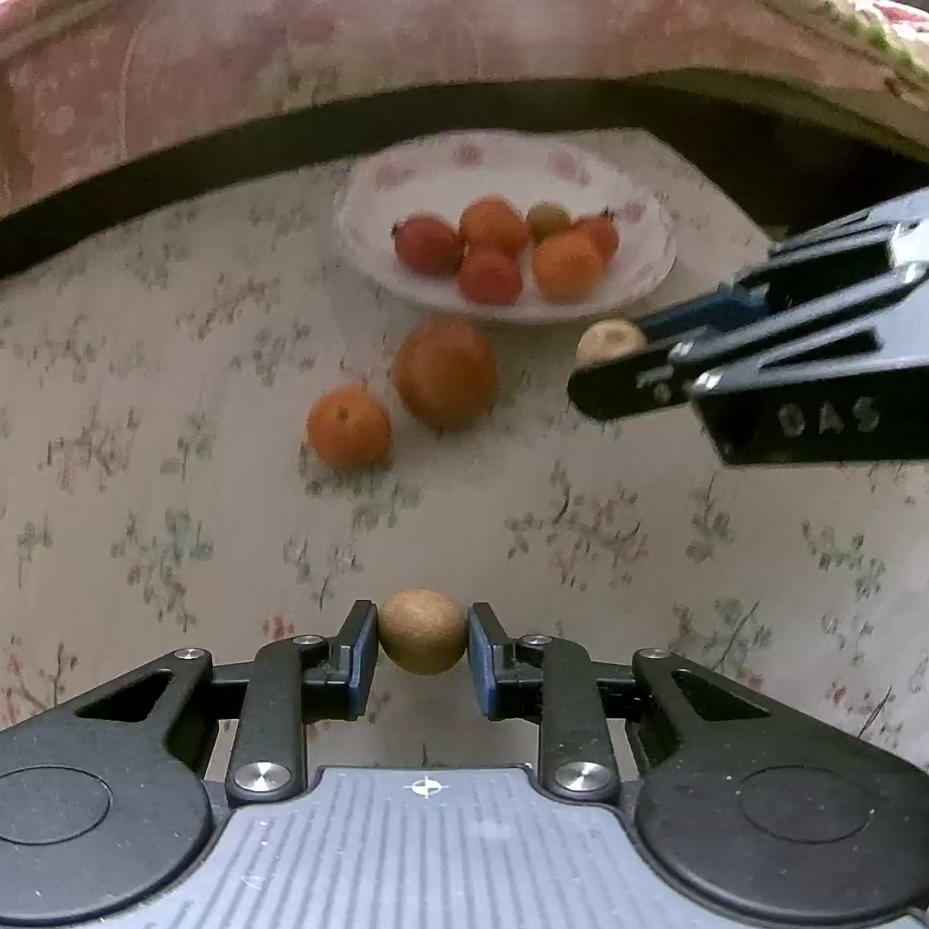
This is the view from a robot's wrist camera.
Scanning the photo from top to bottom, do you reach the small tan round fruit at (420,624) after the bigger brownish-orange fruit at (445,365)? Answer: yes
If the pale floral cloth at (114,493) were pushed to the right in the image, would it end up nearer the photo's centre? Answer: yes
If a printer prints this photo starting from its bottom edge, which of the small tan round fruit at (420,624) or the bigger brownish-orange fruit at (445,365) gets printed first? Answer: the small tan round fruit
